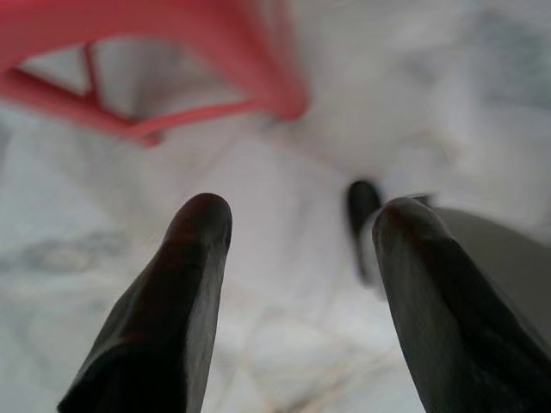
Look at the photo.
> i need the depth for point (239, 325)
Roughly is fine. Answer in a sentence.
The depth is 736 millimeters.
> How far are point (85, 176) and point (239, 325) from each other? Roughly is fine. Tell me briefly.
About 491 millimeters, straight-line.
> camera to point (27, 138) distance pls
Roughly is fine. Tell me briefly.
825 millimeters.
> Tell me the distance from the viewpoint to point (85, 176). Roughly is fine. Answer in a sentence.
I'd estimate 806 millimeters.
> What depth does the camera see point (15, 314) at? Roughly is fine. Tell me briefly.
Maybe 888 millimeters.
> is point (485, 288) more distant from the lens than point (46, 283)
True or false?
False.
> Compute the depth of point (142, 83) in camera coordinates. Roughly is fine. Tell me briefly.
779 millimeters from the camera.
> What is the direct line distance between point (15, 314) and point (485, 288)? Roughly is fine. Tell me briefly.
About 1117 millimeters, straight-line.
